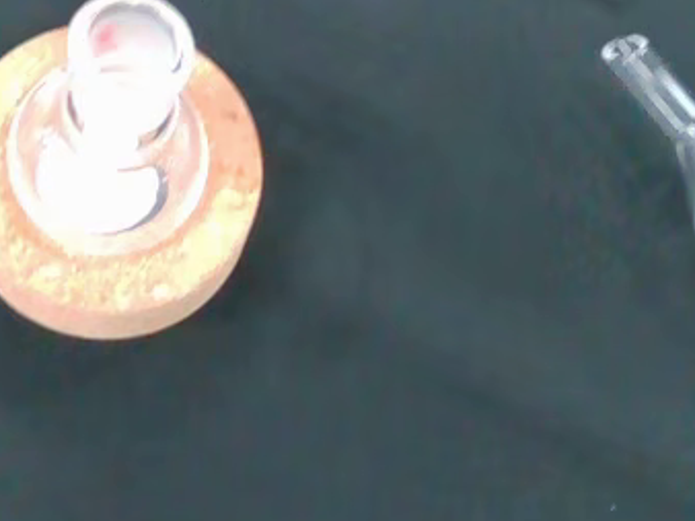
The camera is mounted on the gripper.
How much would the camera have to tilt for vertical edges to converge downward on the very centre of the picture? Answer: 21 degrees
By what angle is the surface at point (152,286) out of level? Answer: 2 degrees
